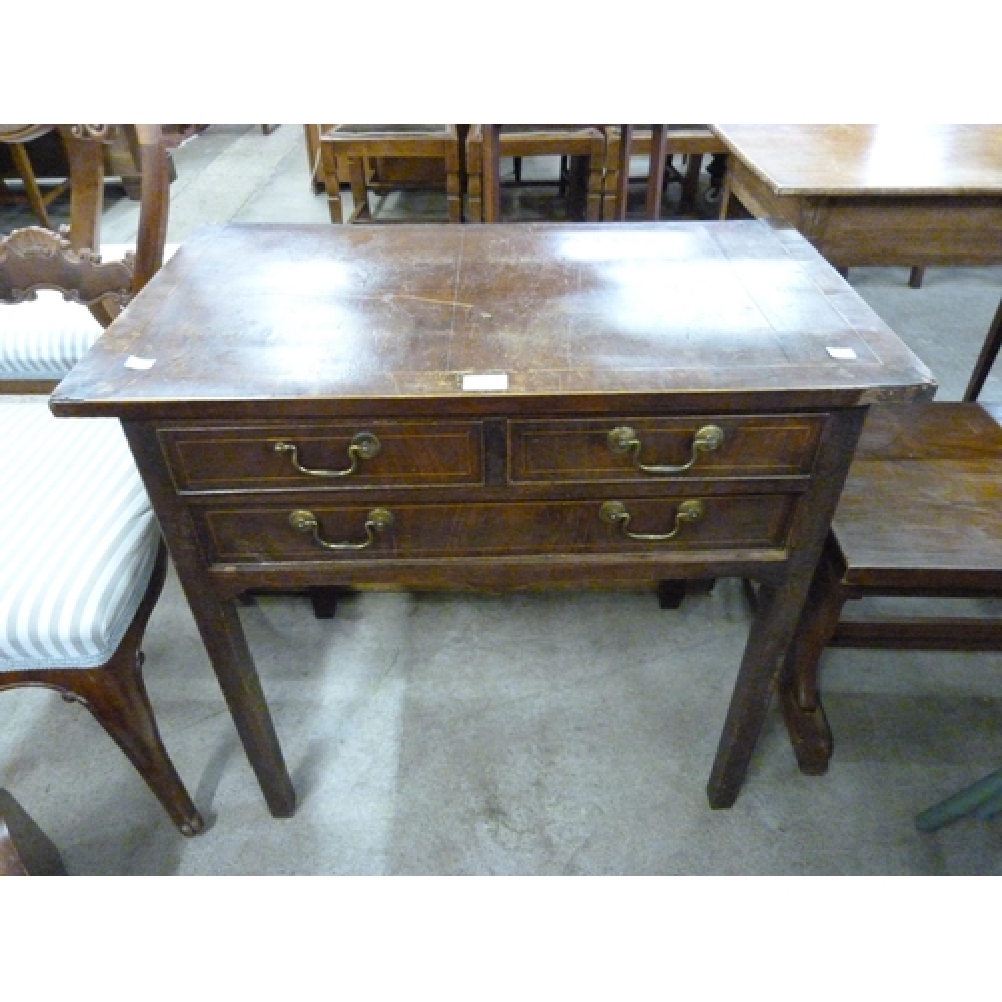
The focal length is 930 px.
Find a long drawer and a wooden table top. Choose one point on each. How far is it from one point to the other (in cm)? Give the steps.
Long drawer: pixel (491, 530), depth ≈ 98.7 cm
Wooden table top: pixel (491, 323), depth ≈ 97.8 cm
Gap in the image plane ≈ 21.7 cm
Depth gap = 98.7 - 97.8 = 0.9 cm
Distance = sqrt(gap in the image plane^2 + depth gap^2) = sqrt(21.7^2 + 0.9^2) = 21.7 cm
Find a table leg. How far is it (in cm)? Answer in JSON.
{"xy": [215, 626], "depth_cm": 105.5}
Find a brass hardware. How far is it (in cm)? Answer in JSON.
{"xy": [698, 447], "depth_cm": 91.0}
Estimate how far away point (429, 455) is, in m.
0.919
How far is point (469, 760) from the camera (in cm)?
141.4
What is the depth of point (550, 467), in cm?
93.3
